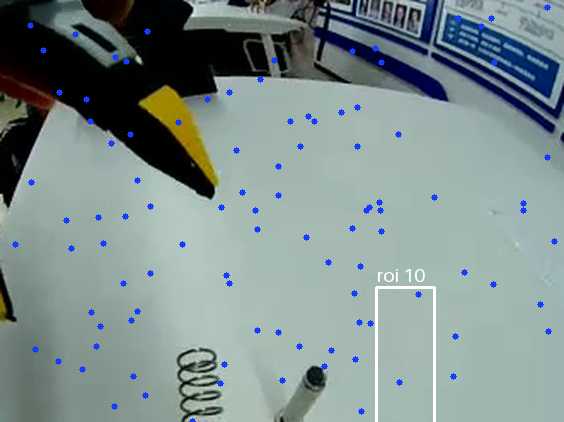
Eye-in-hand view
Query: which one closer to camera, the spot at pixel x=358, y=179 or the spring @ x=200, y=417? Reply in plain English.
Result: That's the spring @ x=200, y=417.
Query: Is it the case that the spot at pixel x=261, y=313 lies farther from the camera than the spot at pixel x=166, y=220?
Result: No
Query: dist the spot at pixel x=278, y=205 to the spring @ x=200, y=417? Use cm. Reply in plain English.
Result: Close to 22.1cm.
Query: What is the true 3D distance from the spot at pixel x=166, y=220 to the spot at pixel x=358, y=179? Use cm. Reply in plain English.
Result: Roughly 23.5cm.
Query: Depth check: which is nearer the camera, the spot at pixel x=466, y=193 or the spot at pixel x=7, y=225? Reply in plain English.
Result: I'd say the spot at pixel x=7, y=225.
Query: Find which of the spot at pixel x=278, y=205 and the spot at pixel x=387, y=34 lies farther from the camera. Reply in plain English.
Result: Farther: the spot at pixel x=387, y=34
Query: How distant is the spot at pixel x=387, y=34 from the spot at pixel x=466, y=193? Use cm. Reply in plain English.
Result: I get 306.7cm.
